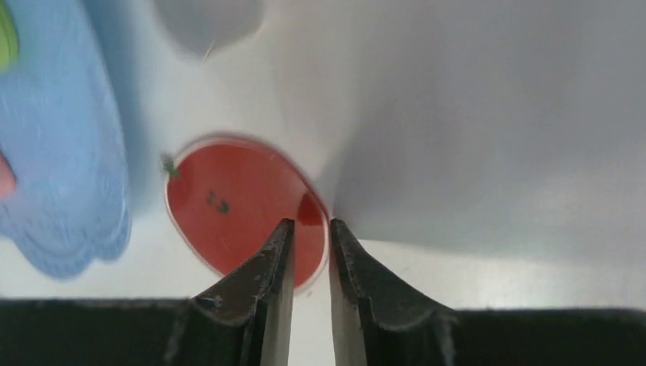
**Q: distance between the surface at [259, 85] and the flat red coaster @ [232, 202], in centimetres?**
About 5.5 centimeters apart.

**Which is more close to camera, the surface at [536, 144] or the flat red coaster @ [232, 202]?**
The closer one is the surface at [536, 144].

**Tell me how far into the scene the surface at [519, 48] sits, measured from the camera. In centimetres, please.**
Close to 9.4 centimeters.

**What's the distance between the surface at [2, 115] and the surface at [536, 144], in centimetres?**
The distance is about 25.7 centimeters.

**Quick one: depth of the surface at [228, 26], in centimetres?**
Looks like 12.4 centimeters.

